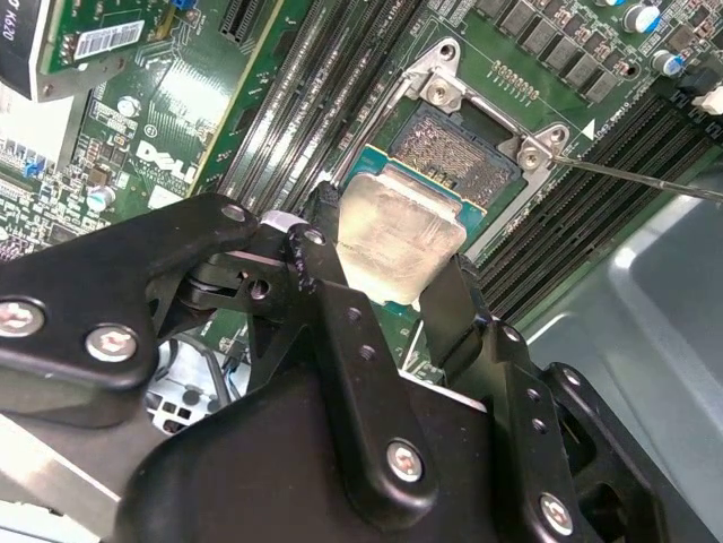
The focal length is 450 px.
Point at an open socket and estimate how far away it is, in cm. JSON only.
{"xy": [469, 140], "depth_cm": 17.6}
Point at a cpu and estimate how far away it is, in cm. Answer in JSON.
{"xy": [395, 232], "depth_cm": 14.5}
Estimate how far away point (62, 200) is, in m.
0.199
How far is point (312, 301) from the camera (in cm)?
8.9
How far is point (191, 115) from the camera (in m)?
0.177
